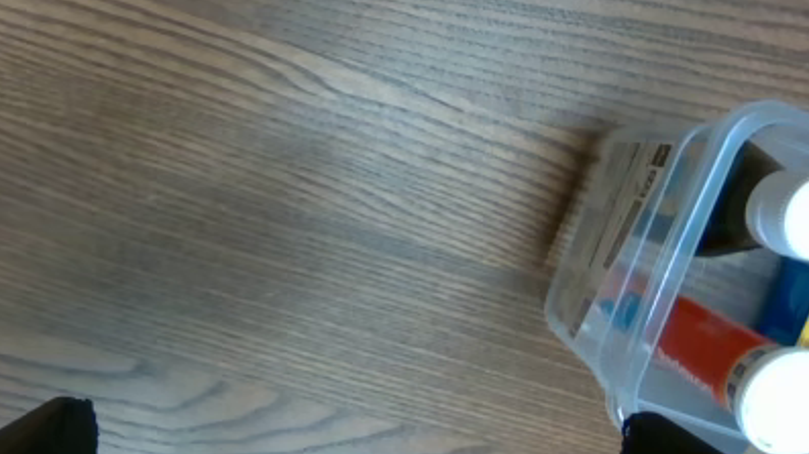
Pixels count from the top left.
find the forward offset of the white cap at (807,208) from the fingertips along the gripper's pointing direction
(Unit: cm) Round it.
12 centimetres

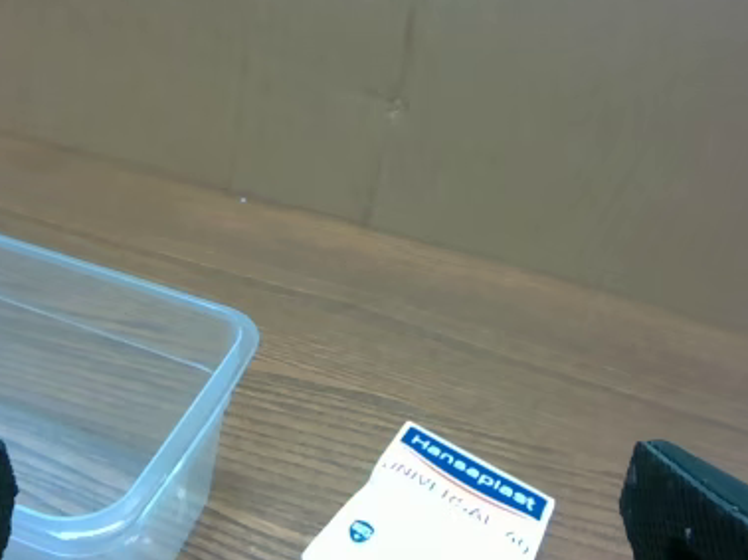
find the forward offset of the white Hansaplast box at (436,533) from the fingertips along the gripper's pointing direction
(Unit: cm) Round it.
12 centimetres

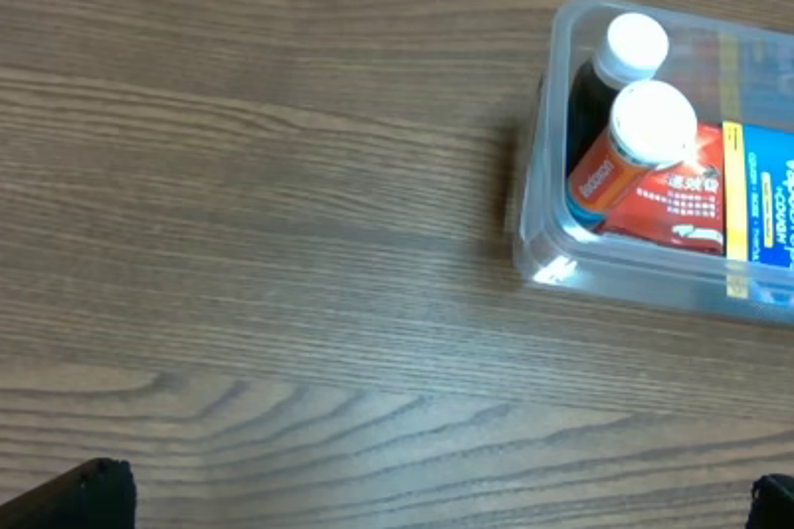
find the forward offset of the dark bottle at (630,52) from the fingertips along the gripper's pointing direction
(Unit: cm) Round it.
23 centimetres

